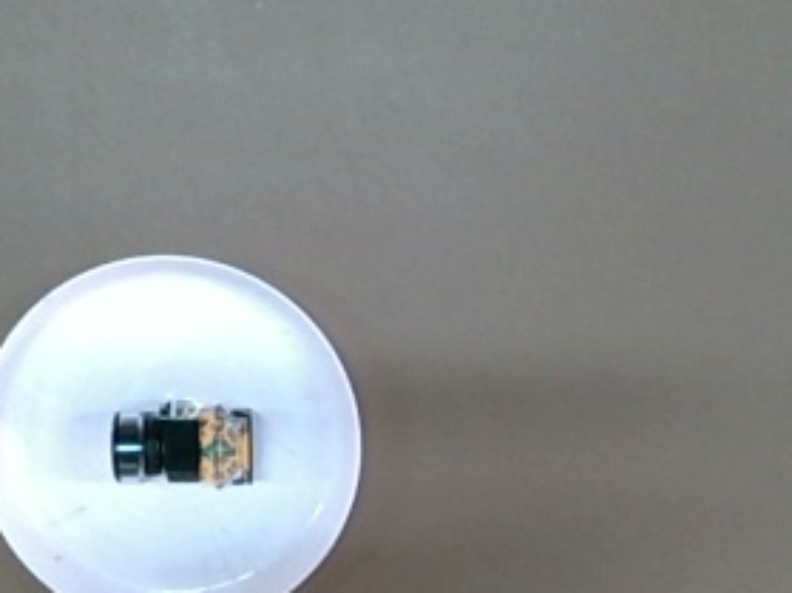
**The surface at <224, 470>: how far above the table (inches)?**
1

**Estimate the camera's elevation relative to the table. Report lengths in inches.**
21

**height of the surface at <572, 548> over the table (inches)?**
0

